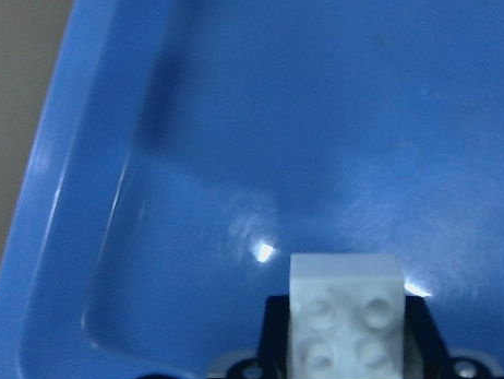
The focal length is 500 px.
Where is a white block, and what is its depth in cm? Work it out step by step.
Pixel: (346, 319)
Endpoints: (289, 319), (403, 320)
Span in the image = √((403 - 289)² + (320 - 319)²) = 114 px
True span ≈ 3.2 cm
Distance = focal length × true span / span in the image = 500 × 3.2 / 114 = 14.0 cm
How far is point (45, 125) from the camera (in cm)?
16.6
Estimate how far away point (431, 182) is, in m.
0.207
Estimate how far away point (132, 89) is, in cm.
19.4
